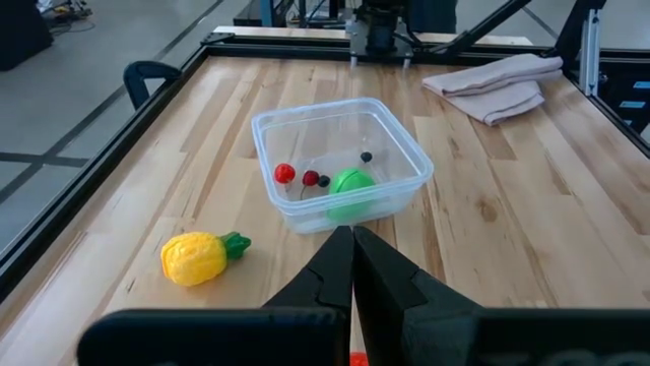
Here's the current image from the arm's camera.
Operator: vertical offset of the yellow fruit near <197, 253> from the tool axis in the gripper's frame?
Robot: 3.9 inches down
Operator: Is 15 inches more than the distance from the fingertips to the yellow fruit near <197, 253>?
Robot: yes
